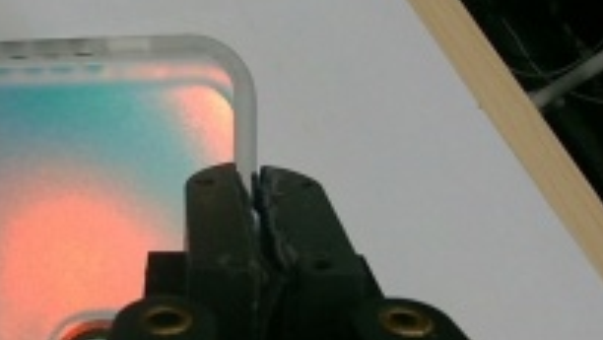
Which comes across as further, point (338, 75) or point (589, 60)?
point (589, 60)

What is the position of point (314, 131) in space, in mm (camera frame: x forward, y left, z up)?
(328, -5, 19)

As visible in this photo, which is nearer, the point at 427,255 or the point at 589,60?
the point at 427,255

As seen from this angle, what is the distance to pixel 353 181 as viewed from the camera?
1.069 feet

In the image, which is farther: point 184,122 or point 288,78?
point 288,78

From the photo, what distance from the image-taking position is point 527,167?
0.449 m

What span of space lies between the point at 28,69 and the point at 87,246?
0.029 metres

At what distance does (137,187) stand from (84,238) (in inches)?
0.44

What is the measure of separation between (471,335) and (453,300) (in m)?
0.018

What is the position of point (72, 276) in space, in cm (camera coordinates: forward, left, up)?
(9.2, 3.4, -1.6)

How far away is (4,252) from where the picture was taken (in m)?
0.093

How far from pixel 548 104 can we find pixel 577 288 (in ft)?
4.744

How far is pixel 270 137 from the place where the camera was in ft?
1.014

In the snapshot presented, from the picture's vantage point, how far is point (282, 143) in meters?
0.311

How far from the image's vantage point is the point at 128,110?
0.096 metres

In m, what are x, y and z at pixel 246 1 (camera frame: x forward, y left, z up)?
(0.345, 0.030, 0.090)

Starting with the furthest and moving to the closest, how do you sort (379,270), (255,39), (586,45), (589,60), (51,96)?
(586,45), (589,60), (255,39), (379,270), (51,96)

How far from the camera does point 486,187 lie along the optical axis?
0.386m

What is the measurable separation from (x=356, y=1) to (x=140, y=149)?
0.326 meters

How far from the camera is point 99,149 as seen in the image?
0.095 metres

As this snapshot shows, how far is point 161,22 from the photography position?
303mm

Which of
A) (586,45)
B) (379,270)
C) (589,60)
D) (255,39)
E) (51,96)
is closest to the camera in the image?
(51,96)
